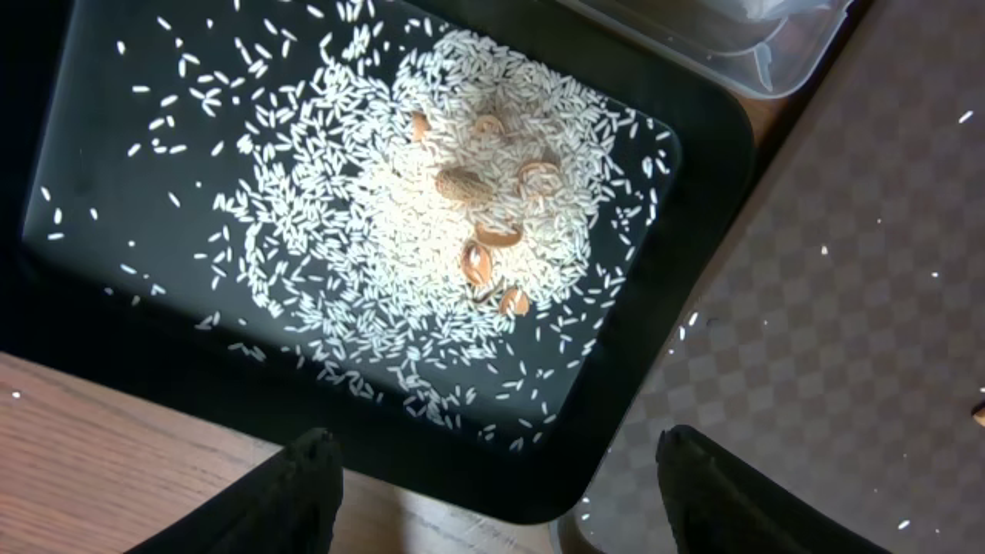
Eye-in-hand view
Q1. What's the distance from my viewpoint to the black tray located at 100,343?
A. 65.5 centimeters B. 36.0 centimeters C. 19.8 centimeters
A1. C. 19.8 centimeters

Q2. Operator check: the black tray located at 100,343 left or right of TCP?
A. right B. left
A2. B. left

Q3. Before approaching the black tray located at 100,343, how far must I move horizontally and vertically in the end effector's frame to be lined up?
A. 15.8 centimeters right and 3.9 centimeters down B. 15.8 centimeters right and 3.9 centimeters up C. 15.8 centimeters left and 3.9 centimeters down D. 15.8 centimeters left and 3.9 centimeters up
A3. C. 15.8 centimeters left and 3.9 centimeters down

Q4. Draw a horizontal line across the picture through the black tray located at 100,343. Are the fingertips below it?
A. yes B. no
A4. A. yes

